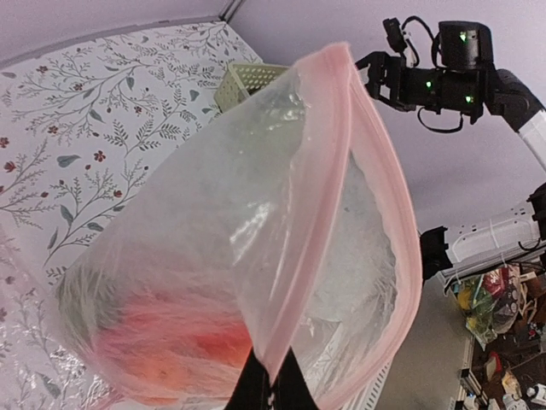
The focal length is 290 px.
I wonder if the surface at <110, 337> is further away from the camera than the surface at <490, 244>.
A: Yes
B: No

B

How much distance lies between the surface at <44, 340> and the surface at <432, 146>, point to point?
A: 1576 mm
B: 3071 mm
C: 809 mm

C

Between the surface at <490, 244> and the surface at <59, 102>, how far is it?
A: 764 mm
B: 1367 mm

A

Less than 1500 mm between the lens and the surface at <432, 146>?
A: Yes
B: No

A

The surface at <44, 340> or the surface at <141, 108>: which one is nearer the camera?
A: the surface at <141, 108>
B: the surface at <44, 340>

B

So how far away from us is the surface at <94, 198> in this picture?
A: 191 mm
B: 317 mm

B

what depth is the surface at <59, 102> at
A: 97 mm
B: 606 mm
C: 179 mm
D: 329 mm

D

